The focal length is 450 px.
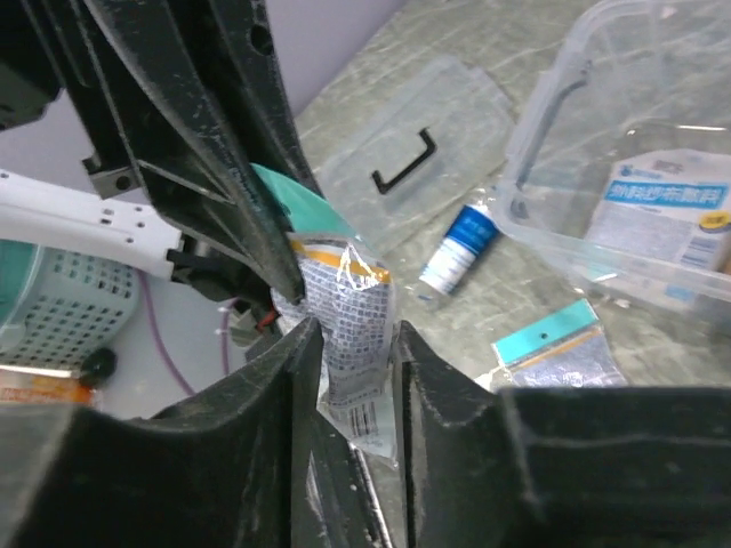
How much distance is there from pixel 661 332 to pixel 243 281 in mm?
395

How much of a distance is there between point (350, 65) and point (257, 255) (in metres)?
0.57

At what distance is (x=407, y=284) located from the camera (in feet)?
1.48

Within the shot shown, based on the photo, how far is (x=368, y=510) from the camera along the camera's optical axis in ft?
1.28

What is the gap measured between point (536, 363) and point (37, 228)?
1.464 feet

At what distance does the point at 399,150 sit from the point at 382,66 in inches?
6.15

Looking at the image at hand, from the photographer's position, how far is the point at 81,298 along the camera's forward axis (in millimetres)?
734

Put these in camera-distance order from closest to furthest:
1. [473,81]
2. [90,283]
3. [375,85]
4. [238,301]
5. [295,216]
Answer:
1. [295,216]
2. [473,81]
3. [238,301]
4. [375,85]
5. [90,283]

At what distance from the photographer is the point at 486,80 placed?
0.48 meters

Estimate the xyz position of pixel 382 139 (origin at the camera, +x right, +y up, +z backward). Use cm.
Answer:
(1.0, 16.1, -55.1)

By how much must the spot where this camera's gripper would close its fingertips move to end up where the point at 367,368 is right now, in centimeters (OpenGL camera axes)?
(0.1, -1.8, -1.0)

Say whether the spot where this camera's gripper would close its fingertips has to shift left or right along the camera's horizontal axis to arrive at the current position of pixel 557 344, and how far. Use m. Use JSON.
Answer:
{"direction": "right", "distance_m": 0.142}

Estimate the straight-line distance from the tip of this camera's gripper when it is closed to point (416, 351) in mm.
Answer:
43

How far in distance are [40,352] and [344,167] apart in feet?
2.04

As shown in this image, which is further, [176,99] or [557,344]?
[557,344]

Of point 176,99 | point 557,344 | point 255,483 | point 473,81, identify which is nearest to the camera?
point 255,483

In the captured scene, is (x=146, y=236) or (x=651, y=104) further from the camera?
(x=146, y=236)

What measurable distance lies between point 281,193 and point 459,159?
339mm

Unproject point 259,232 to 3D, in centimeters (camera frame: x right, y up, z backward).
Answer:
(-4.0, 1.3, -15.7)

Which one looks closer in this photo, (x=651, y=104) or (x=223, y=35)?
(x=223, y=35)

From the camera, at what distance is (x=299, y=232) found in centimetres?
16.2

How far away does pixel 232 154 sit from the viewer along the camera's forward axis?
0.15 m

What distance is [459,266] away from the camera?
396 millimetres

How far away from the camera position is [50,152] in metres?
0.63

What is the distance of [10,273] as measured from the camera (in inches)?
25.33

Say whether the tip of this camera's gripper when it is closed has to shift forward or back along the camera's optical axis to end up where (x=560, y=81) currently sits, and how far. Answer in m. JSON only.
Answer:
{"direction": "forward", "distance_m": 0.129}

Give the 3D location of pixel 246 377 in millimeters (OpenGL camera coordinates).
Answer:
(-26, -22, -92)
